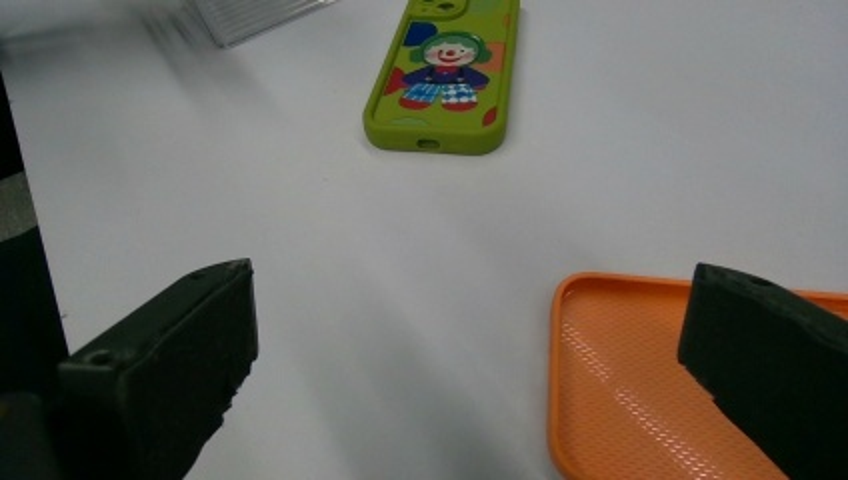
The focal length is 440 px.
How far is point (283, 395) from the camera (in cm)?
16.3
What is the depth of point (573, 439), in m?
0.143
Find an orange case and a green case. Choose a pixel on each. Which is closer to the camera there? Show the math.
Orange case: at (641, 425), depth ≈ 14.3 cm
Green case: at (437, 109), depth ≈ 22.8 cm
Depths: 14.3 < 22.8
Closer: orange case
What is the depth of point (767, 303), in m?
0.073
